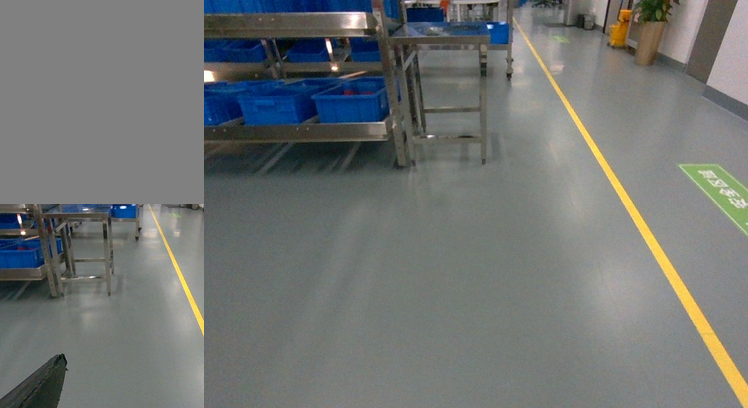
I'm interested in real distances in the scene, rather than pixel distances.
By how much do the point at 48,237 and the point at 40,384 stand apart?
7.439 ft

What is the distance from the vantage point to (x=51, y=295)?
2.350m

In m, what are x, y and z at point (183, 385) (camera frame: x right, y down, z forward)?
(0.478, 0.465, 1.280)

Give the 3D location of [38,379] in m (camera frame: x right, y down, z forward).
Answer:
(-0.022, 0.026, 0.084)

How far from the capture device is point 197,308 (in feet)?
6.548

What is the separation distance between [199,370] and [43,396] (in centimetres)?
147.3

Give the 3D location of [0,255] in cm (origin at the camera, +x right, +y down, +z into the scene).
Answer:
(-84.5, -42.2, 207.5)

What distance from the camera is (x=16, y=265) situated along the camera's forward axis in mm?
2096

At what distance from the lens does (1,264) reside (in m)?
2.104

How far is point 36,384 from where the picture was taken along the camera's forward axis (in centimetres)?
8.1

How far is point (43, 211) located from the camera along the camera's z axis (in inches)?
85.95

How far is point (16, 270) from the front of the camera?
209.0 centimetres

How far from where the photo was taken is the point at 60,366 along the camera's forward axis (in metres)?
0.096

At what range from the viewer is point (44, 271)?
2172 millimetres
